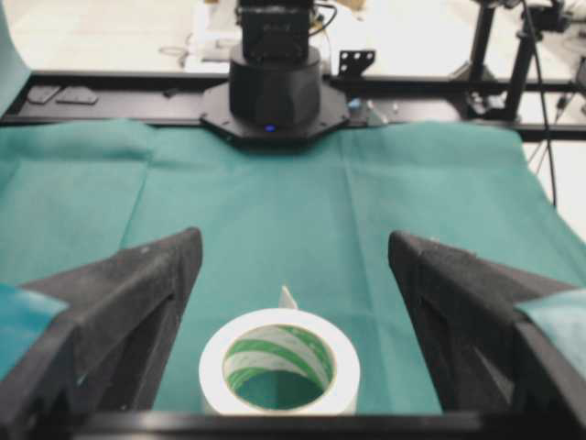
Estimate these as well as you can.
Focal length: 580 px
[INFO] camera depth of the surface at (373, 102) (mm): 881
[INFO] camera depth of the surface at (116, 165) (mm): 697
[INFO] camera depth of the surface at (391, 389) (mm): 409
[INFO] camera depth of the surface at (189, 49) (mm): 3184
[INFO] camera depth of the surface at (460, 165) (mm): 715
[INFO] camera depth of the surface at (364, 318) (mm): 474
